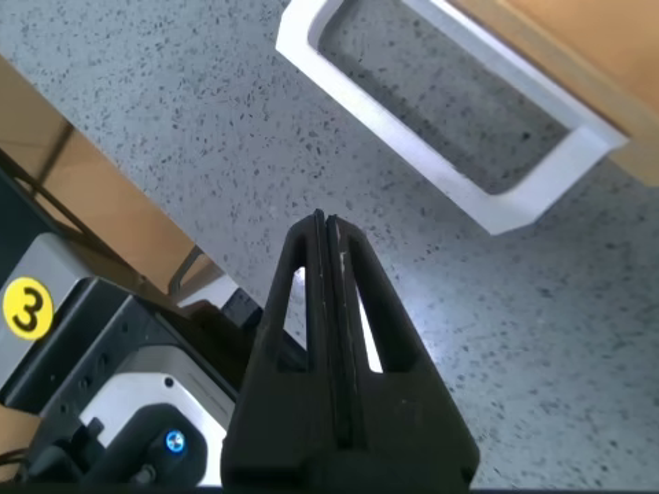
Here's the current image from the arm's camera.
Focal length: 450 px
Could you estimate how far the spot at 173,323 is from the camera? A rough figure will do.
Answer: 13 inches
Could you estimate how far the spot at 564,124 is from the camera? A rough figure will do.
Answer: 8 inches
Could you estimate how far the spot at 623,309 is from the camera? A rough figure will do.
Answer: 8 inches
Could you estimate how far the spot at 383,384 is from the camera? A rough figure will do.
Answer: 3 inches
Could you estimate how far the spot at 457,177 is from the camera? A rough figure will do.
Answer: 8 inches
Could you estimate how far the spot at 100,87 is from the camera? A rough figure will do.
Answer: 11 inches
